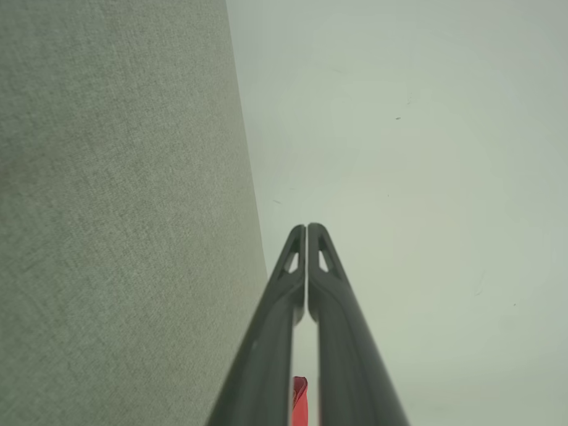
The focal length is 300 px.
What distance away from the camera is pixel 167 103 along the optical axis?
25.3 centimetres

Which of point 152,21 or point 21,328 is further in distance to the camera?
point 152,21

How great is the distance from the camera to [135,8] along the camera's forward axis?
21.8cm

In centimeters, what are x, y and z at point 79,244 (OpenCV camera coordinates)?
(-11.1, 1.7, 16.7)

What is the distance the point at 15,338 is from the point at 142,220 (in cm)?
10.1

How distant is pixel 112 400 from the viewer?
0.609ft

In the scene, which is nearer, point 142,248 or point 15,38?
point 15,38

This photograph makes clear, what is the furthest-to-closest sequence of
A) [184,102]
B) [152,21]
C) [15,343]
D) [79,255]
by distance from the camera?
[184,102]
[152,21]
[79,255]
[15,343]

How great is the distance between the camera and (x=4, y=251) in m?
0.131

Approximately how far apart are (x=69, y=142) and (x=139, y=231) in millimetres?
73

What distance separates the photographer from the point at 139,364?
8.27 inches

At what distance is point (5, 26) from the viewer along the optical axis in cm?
13.1

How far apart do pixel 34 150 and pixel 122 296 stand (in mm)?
99

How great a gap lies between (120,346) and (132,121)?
149 millimetres

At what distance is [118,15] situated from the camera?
20.0 cm

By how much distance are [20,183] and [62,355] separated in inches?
3.49

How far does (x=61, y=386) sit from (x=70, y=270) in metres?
0.060

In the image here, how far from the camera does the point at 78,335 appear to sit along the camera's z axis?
0.164 meters

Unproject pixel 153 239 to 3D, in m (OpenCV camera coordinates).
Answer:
(-0.097, 0.020, 0.229)

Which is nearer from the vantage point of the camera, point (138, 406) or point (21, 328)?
point (21, 328)

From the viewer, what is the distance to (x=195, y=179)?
29.4 centimetres

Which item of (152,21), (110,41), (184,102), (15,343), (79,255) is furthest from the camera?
(184,102)

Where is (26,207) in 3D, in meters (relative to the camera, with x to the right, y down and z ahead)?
(-0.119, -0.002, 0.141)
